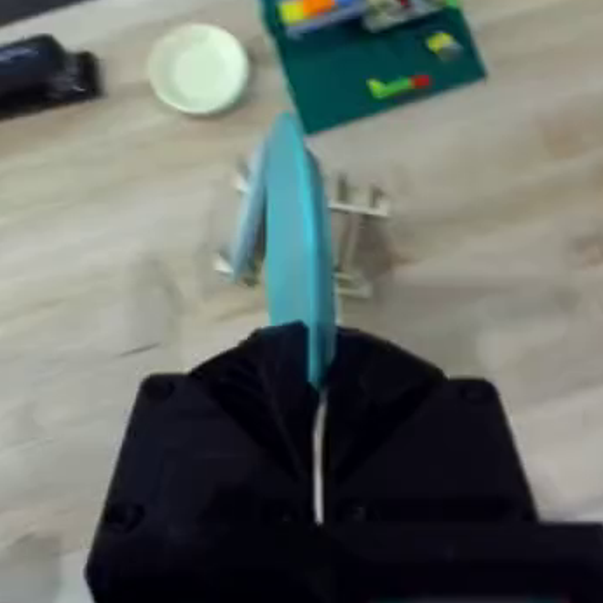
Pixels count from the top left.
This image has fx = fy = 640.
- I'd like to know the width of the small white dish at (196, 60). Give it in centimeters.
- Maybe 8.5 centimeters.
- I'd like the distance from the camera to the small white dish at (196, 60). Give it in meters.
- Looks like 0.537 meters.
